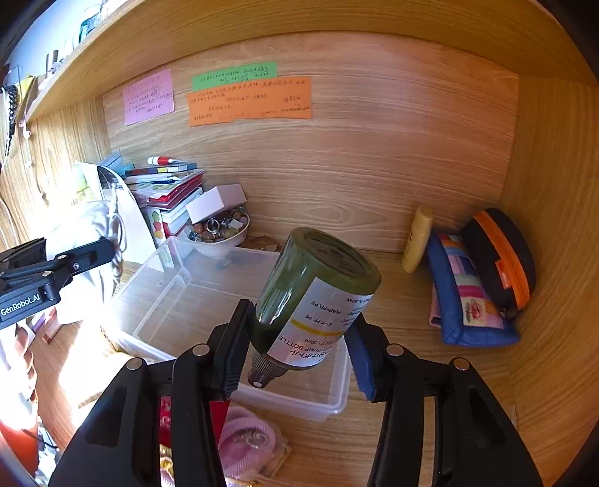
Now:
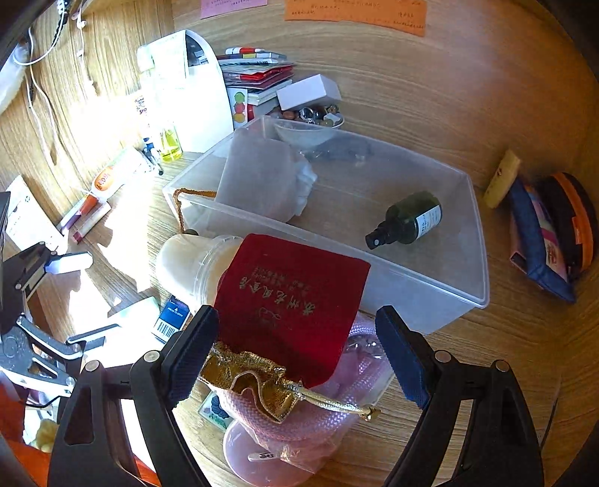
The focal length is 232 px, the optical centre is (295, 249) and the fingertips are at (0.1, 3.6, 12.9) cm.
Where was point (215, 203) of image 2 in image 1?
[131, 338]
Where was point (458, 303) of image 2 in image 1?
[316, 410]
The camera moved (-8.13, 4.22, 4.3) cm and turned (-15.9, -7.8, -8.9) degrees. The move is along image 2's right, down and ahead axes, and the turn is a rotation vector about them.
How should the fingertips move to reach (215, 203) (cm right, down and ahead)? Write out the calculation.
Match in image 1: (131, 338)
Lens distortion: too large to triangulate
Estimated depth ~ 15.4 cm
Right of the camera ~ -5.7 cm
Down from the camera ~ -3.2 cm
Offset = (right, down, depth) - fingertips = (-5.7, -3.2, 15.4) - (0.1, 3.6, 12.9) = (-5.8, -6.8, 2.5) cm
Between the fingers? no
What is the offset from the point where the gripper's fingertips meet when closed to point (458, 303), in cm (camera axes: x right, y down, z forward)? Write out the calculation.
Match in image 1: (316, 410)
Lens distortion: too large to triangulate
Estimated depth ~ 11.7 cm
Right of the camera ~ 10.3 cm
Down from the camera ~ 3.4 cm
Offset = (right, down, depth) - fingertips = (10.3, 3.4, 11.7) - (0.1, 3.6, 12.9) = (10.2, -0.2, -1.2) cm
Between the fingers? no
